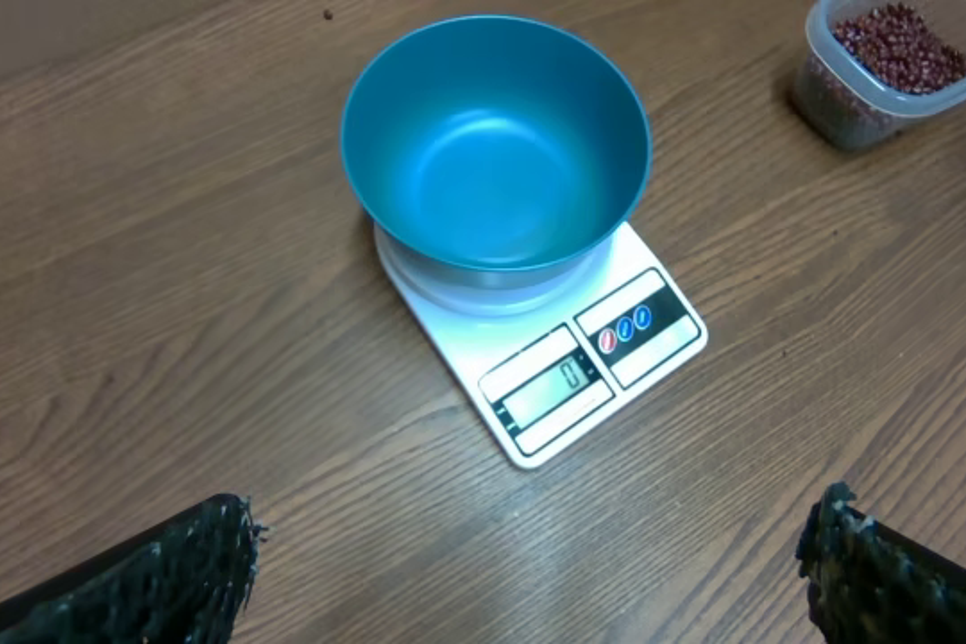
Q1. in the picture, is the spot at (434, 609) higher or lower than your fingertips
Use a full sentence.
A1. The spot at (434, 609) is lower in the picture.

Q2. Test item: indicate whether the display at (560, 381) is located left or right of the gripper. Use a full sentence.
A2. Compared with the jaws, the display at (560, 381) is off to the right.

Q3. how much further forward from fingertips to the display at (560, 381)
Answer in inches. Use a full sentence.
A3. The along-axis distance from the fingertips to the display at (560, 381) works out to 9.0 in.

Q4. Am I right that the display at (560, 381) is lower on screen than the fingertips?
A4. No.

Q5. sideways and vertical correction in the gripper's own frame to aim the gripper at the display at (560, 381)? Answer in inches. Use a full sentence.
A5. The in-plane displacement from the gripper axis to the display at (560, 381) amounts to 0.5 in to the right and 4.5 in down.

